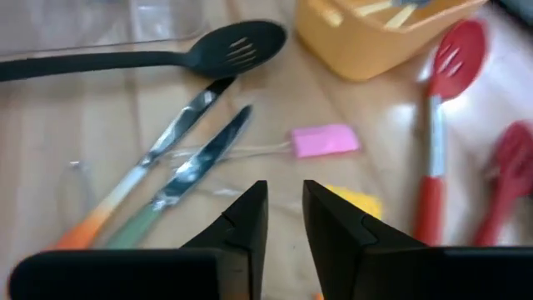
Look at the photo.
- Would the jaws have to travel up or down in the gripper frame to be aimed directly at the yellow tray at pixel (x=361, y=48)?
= up
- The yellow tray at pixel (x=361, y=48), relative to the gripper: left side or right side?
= right
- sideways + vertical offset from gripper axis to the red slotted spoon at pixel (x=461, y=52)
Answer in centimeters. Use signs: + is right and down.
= (21.3, -5.1)
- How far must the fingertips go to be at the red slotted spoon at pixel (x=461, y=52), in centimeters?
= 31.9
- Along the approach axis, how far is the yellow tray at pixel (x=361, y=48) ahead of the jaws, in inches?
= 6.8
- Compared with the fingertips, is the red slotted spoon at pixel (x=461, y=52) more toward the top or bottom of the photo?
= top
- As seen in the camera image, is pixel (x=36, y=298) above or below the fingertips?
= below
